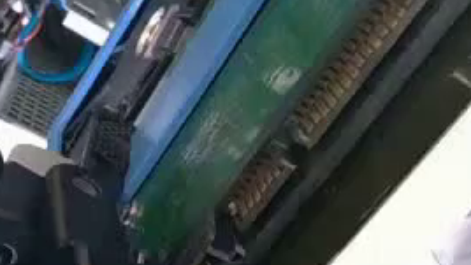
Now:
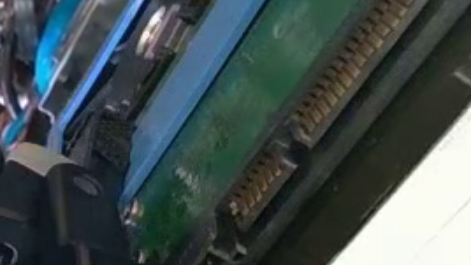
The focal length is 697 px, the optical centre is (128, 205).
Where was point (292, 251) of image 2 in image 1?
on the gripper
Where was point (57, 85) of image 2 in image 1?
out of view
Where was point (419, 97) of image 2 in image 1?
on the gripper
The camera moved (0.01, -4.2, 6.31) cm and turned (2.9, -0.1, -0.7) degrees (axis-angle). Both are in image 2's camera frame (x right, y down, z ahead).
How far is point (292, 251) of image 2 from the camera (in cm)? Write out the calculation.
Same point in image 1: it moves with the camera, so can't triangulate
Estimated depth ≈ 10.1 cm
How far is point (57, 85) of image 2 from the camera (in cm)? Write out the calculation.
Same point in image 1: out of view, so can't triangulate
Estimated depth ≈ 26.7 cm
